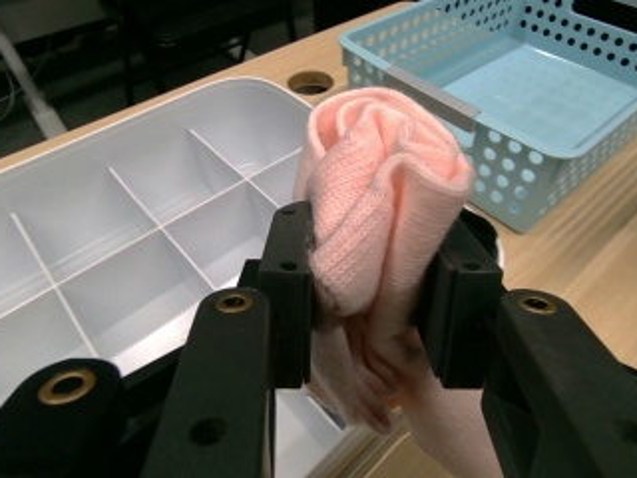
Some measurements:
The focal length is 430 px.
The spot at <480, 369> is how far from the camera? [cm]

approx. 8.2 cm

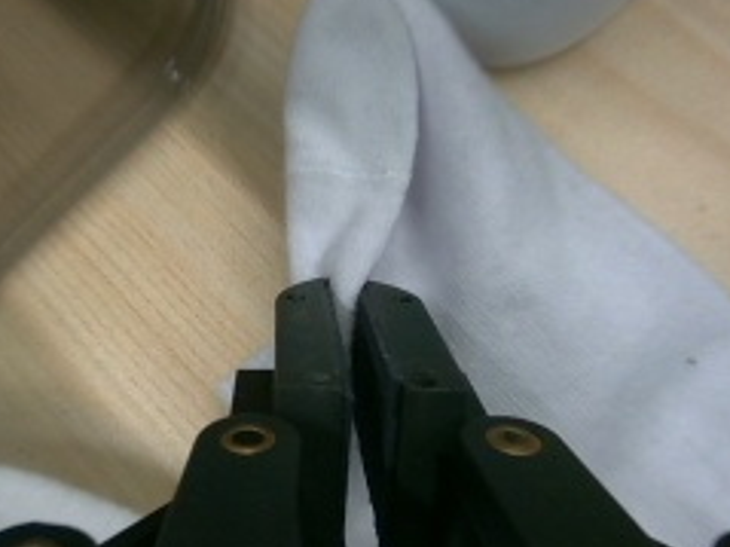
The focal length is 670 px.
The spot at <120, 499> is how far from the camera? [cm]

approx. 11.9 cm

